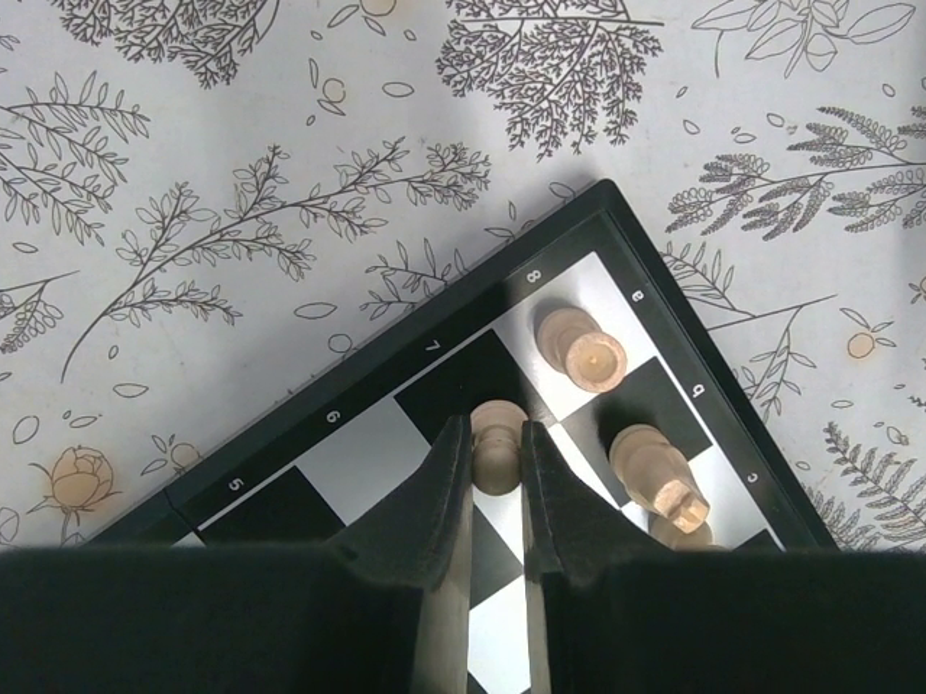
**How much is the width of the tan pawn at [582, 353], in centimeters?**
1.2 cm

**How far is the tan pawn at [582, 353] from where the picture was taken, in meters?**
0.133 m

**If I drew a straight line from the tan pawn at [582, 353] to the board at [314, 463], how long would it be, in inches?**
3.1 in

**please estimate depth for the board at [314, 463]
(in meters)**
0.164 m

